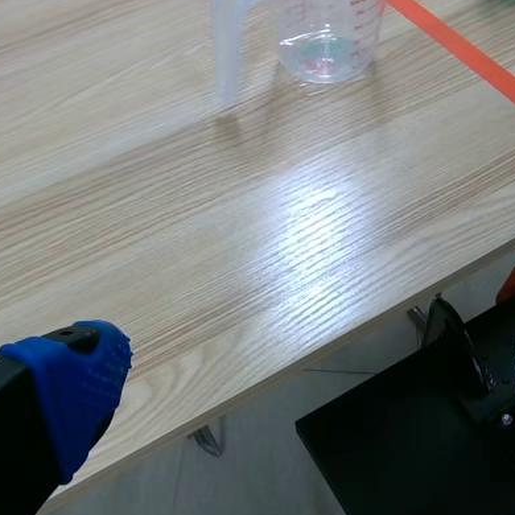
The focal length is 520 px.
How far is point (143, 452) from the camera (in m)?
0.265
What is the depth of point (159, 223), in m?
0.332
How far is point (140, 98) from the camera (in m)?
0.392
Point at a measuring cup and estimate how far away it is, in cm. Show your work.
Location: (326, 34)
Edge pixels: (277, 39), (377, 39)
Apparent size = 377 - 277 = 100 px
True size ≈ 7.0 cm
Distance = focal length · true size / apparent size = 520 · 7.0 / 100 = 36.4 cm
